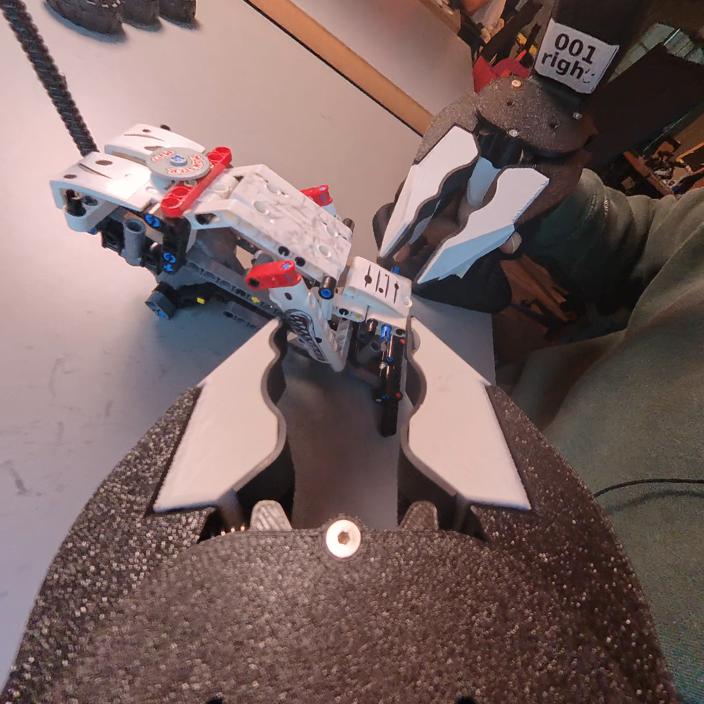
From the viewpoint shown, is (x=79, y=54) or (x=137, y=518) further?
(x=79, y=54)

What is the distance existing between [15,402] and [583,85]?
13.40 inches

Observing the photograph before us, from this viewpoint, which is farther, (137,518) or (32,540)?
(32,540)

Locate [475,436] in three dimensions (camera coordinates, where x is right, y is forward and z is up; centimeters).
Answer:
(3.2, 7.7, -2.2)

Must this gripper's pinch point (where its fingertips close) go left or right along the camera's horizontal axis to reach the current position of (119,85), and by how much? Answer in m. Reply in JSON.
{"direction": "left", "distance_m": 0.191}

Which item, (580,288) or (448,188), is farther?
(580,288)

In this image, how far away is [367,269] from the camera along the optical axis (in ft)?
0.519

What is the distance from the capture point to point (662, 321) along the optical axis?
205mm

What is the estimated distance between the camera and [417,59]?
635 mm

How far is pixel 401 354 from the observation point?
0.651 ft

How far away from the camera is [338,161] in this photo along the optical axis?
349mm

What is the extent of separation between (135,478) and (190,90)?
1.213 ft

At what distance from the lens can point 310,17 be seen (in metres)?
0.442

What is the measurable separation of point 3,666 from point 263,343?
0.437 feet

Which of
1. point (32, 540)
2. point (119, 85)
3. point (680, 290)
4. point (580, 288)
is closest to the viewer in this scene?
point (32, 540)

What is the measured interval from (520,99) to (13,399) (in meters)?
0.315

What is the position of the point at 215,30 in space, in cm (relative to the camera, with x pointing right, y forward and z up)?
(-16.7, 35.9, 39.1)

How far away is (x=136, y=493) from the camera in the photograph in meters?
0.063

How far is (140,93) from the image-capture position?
25.0cm

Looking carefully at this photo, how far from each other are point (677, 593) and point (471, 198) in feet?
0.796

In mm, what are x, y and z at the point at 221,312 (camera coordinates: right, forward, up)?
(-84, 191, 25)

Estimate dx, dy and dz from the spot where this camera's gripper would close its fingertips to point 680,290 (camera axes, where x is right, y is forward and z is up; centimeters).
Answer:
(24.6, 6.9, 3.2)

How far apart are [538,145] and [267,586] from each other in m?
0.240

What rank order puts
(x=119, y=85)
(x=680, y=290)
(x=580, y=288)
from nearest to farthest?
(x=680, y=290), (x=119, y=85), (x=580, y=288)

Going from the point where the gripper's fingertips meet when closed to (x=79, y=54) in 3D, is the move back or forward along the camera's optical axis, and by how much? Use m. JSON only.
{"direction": "forward", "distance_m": 0.085}

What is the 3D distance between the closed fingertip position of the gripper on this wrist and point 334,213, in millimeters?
66

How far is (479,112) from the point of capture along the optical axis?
0.607ft
